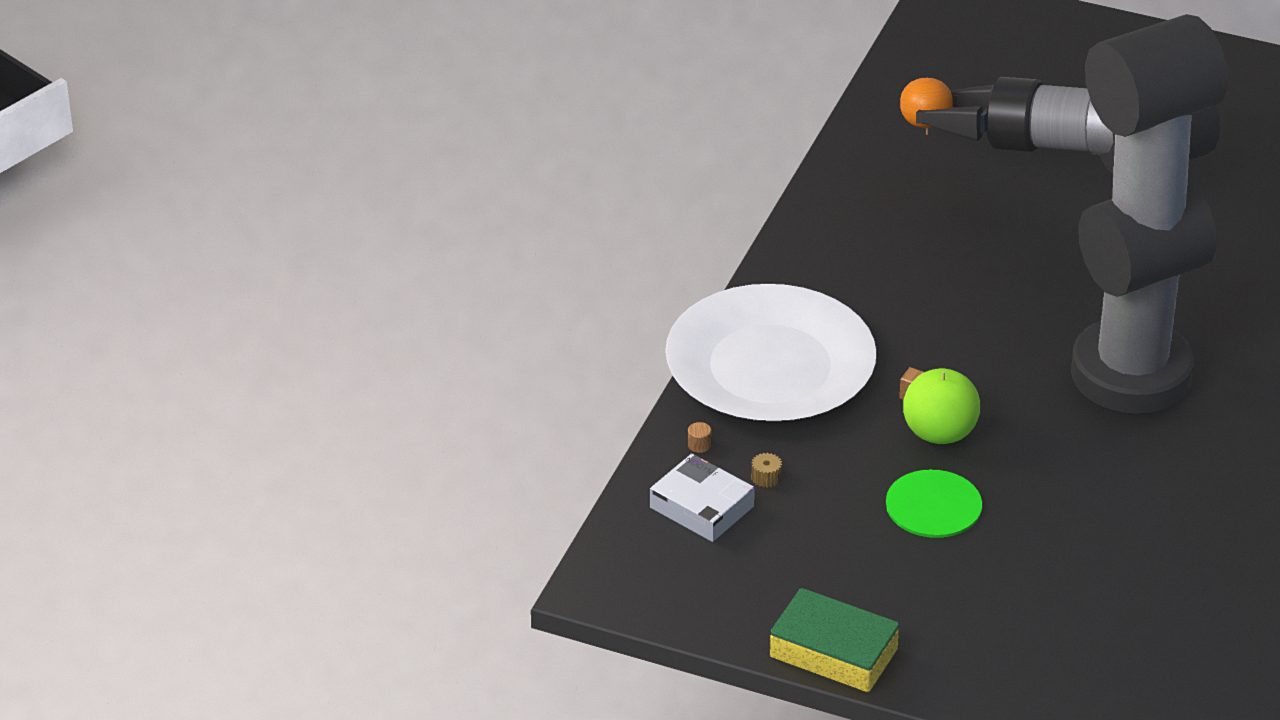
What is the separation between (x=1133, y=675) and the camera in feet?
11.829

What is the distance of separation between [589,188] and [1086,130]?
4.089ft

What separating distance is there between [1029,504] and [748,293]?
43.9 cm

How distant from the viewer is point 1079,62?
14.445ft

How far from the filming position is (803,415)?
12.705 ft

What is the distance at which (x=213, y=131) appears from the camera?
530.2 centimetres

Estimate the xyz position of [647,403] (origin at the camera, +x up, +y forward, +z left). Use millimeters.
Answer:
(-59, 4838, -10)

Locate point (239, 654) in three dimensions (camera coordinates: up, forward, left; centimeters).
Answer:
(-36.8, 447.8, 50.1)

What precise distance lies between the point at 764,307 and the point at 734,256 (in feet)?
3.455

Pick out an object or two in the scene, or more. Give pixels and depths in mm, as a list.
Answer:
- coaster (933, 503): 3793 mm
- gear (766, 470): 3807 mm

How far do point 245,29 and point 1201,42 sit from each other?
7.160ft

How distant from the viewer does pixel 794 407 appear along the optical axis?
12.799 ft

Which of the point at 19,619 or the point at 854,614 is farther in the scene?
the point at 19,619

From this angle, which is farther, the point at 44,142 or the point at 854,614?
the point at 44,142

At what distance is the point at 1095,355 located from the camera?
392.8 cm

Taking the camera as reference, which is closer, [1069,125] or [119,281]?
[1069,125]

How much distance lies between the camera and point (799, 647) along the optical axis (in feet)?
11.794

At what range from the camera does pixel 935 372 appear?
3847 millimetres
